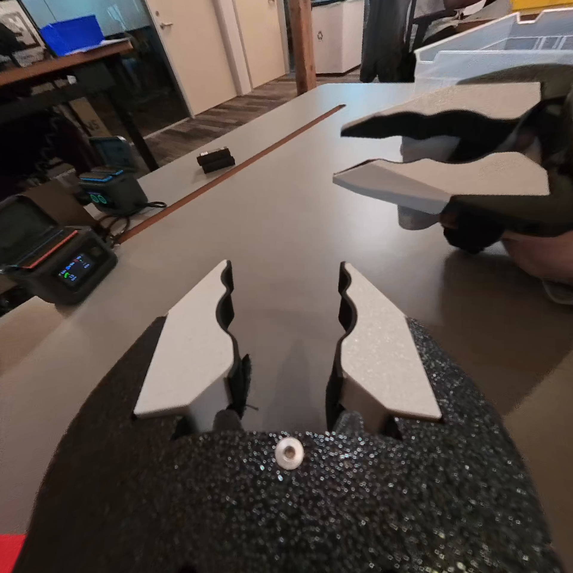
Find the distance between the point at (309, 324) and the point at (304, 335). Report lengths in centimeters. Reply in plain English.
Answer: Between the point at (309, 324) and the point at (304, 335), the distance is 1.0 cm.
checking depth order, the point at (304, 335) or the point at (25, 63) nearer the camera? Reply in plain English.
Answer: The nearer to the camera, of the point at (304, 335) and the point at (25, 63), is the point at (304, 335).
Which one is deeper in the image, the point at (184, 21) or the point at (483, 313)? Reply in plain English.
Answer: Of the pair the point at (483, 313) and the point at (184, 21), the one farther out is the point at (184, 21).
